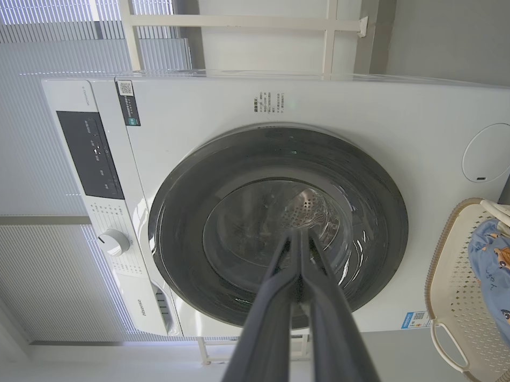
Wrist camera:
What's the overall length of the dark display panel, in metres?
0.148 meters.
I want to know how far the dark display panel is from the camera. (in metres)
0.431 meters.
